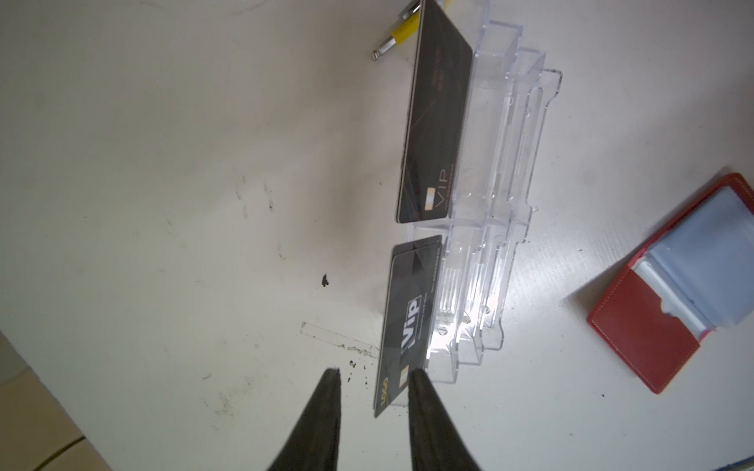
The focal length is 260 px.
(1) how far is the hand from the red card holder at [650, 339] at the finger tips
(A) 28.2 centimeters
(B) 14.1 centimeters
(C) 7.1 centimeters
(D) 56.2 centimeters
Solution: (A) 28.2 centimeters
(2) Is the gap between the fingertips and the black Vip credit card at [407, 324] smaller than 7 centimeters?
(A) Yes
(B) No
Solution: (A) Yes
(3) What side-to-side motion aligns the claw with the yellow pen?
(A) right: 2.5 centimeters
(B) left: 2.5 centimeters
Solution: (A) right: 2.5 centimeters
(4) What forward advance puts the fingertips level with the yellow pen?
(A) 17.9 centimeters
(B) 4.9 centimeters
(C) 11.6 centimeters
(D) 7.5 centimeters
Solution: (A) 17.9 centimeters
